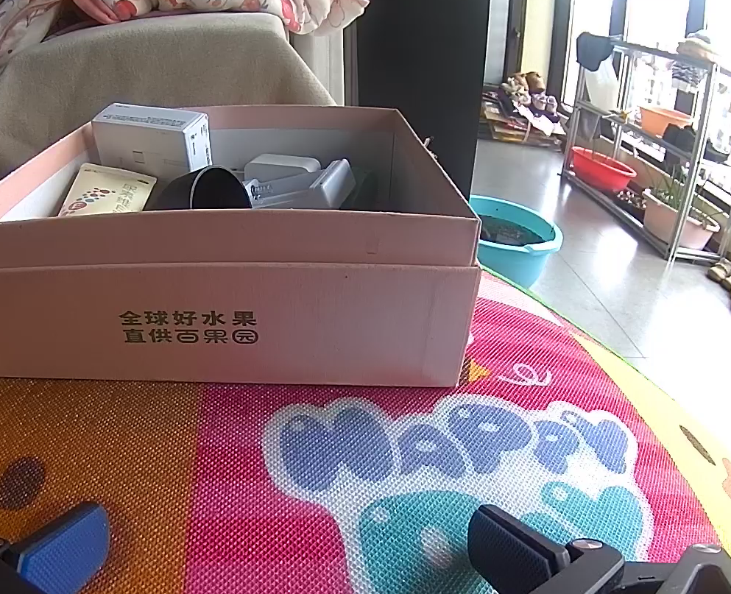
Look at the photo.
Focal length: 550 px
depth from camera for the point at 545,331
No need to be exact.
roughly 27 cm
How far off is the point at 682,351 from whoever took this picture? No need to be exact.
roughly 134 cm
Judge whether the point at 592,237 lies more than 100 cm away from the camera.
yes
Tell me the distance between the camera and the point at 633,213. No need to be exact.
roughly 216 cm
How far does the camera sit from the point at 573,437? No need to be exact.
roughly 19 cm
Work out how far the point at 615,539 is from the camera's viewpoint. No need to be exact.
roughly 15 cm
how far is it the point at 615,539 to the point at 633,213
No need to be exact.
roughly 233 cm
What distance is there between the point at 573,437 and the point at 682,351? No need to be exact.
roughly 141 cm
